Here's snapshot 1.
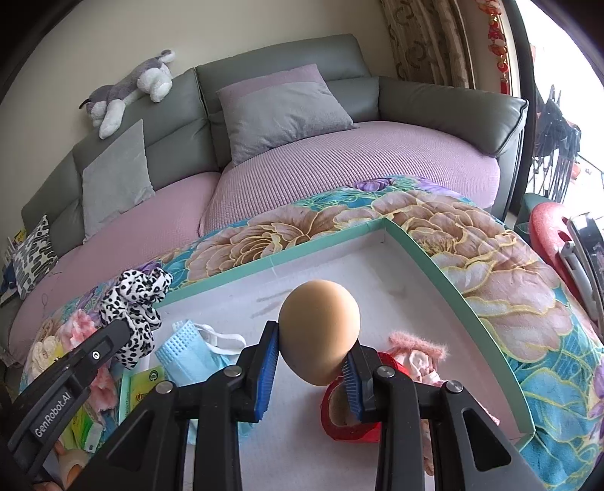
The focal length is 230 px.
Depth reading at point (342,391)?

about 12.6cm

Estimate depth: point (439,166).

about 41.9cm

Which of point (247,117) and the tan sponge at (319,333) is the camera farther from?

point (247,117)

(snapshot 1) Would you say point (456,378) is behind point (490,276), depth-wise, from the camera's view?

no

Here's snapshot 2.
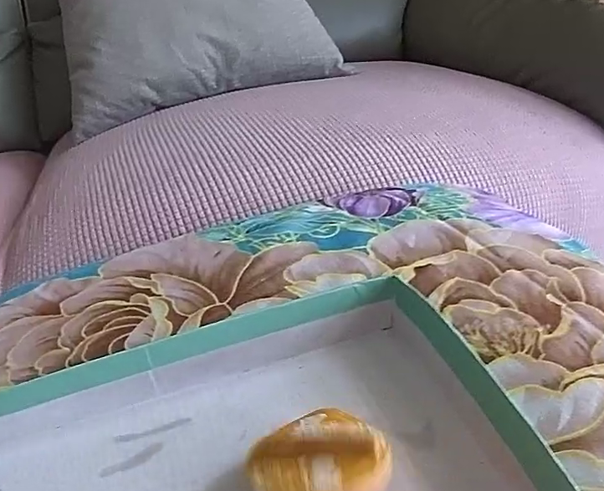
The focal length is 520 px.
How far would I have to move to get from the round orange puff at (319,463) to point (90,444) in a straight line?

about 10.7cm

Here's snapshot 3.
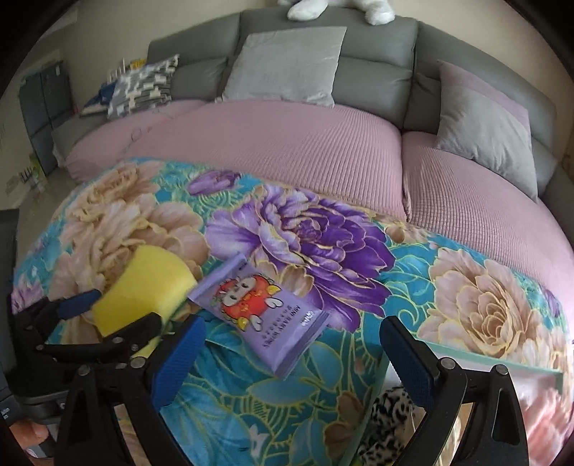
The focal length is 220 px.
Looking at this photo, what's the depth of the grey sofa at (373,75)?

about 53.2cm

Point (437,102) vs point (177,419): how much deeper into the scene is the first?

about 37.1cm

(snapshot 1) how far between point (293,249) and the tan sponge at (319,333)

about 13.4cm

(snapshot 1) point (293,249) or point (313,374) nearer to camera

point (313,374)

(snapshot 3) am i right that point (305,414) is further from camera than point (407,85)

no

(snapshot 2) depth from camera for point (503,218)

about 35.1cm

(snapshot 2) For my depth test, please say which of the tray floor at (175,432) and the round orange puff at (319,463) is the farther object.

the tray floor

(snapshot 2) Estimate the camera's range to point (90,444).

about 20.2cm

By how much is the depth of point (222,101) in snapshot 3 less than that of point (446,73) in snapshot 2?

17.8cm

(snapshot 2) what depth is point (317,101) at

about 62.8cm

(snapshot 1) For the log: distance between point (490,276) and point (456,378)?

about 9.8cm

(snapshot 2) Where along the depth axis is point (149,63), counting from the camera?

about 67.2cm

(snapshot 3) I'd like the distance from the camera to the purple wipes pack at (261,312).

about 15.7cm

